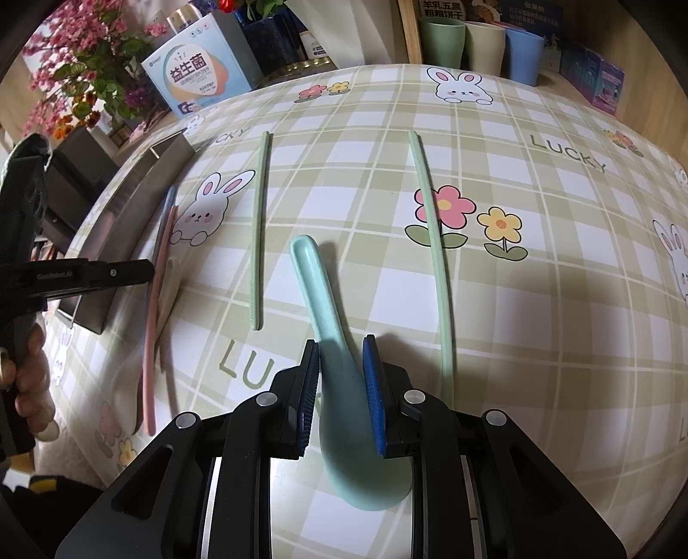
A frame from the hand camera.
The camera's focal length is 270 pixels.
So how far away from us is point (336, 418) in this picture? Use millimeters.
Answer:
111 mm
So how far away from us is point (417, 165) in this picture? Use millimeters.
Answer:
176 mm
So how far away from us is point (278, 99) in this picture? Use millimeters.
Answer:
315 mm
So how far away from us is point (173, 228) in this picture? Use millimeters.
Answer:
222 mm
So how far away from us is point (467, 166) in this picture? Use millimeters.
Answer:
170 mm
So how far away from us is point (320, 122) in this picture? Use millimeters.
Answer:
244 mm
